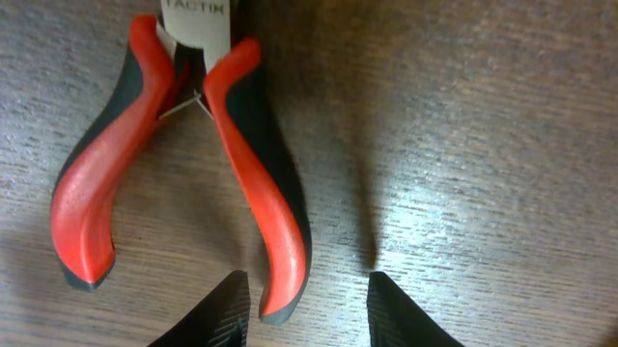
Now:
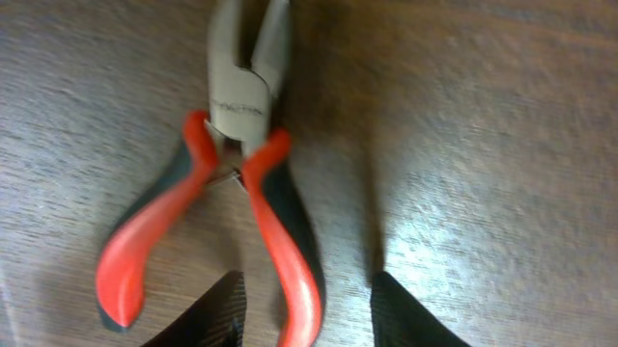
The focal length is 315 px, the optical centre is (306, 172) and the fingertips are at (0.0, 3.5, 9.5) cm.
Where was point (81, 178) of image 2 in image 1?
[23, 114]
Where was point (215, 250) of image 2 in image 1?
[187, 197]
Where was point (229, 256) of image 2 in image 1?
[203, 204]
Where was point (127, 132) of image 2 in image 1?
[68, 52]
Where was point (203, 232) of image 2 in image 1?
[171, 176]
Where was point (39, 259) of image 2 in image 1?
out of view
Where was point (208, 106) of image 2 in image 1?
[159, 6]
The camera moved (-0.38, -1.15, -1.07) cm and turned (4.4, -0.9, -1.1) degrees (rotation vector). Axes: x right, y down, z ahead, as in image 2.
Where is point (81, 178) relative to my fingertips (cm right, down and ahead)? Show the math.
Same point in image 1: (23, 114)
Lens distortion: small
Corrected for the turn = (23, 114) rotated by (-4.4, 0.9, 1.1) degrees = (36, 134)
Disparity in x = 36 − 81 = -45 px
Pixels from centre = 36 − 306 = -270 px
Depth = (focal length × move right − pixels from centre × move ahead) ÷ disparity = (315 × (-0.38) − (-270) × (-1.07)) ÷ (-45) = (-119.7 − 288.9) ÷ (-45) = -408.6 ÷ (-45) = 9.1 cm
Right of the camera = (x − centre x) × depth ÷ focal length = (81 − 306) × 9.1 ÷ 315 = -6.5 cm
Down from the camera = (y − centre y) × depth ÷ focal length = (178 − 172) × 9.1 ÷ 315 = 0.2 cm
Offset = (right, down, depth) − fingertips = (-6.5, 0.2, 9.1) − (0.0, 3.5, 9.5) = (-6.5, -3.3, -0.4) cm
Between the fingers? no
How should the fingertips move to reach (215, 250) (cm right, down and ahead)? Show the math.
Same point in image 1: (187, 197)
Lens distortion: small
Corrected for the turn = (187, 197) rotated by (-4.4, 0.9, 1.1) degrees = (191, 219)
Disparity in y = 219 − 250 = -31 px
Pixels from centre = 219 − 172 = 47 px
Depth = (focal length × move down − pixels from centre × move ahead) ÷ disparity = (315 × (-1.15) − 47 × (-1.07)) ÷ (-31) = (-362.25 − (-50.29)) ÷ (-31) = -311.96 ÷ (-31) = 10.1 cm
Right of the camera = (x − centre x) × depth ÷ focal length = (215 − 306) × 10.1 ÷ 315 = -2.9 cm
Down from the camera = (y − centre y) × depth ÷ focal length = (250 − 172) × 10.1 ÷ 315 = 2.5 cm
Offset = (right, down, depth) − fingertips = (-2.9, 2.5, 10.1) − (0.0, 3.5, 9.5) = (-2.9, -1.0, 0.6) cm
Between the fingers? maybe
